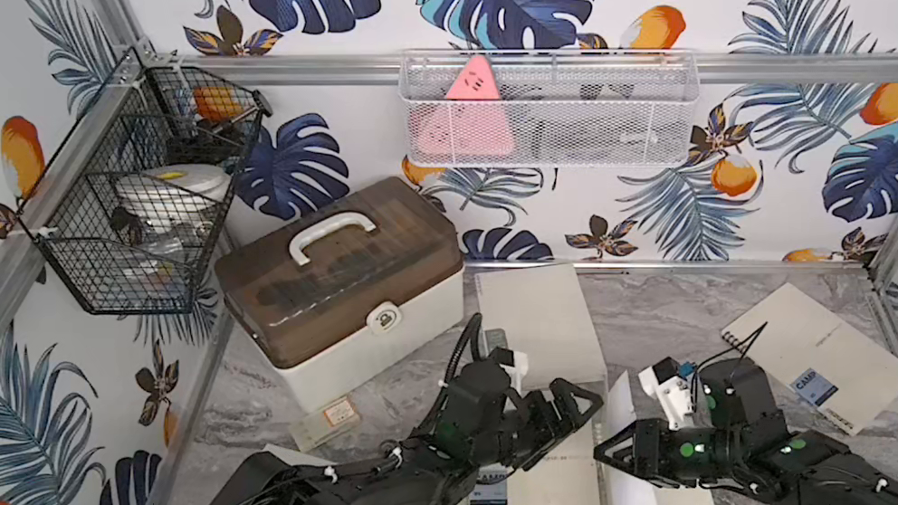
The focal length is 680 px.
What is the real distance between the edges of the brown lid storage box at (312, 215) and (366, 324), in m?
0.184
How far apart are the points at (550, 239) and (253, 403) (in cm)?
58.1
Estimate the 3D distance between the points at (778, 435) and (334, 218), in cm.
68.3
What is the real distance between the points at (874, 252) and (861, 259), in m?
0.029
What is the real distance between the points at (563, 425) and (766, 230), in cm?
64.8
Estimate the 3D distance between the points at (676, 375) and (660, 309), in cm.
39.8
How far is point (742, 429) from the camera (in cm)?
67.1
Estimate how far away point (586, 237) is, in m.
1.233
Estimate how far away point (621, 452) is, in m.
0.847
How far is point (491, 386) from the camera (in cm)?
72.0
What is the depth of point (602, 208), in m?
1.185
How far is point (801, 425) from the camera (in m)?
1.032
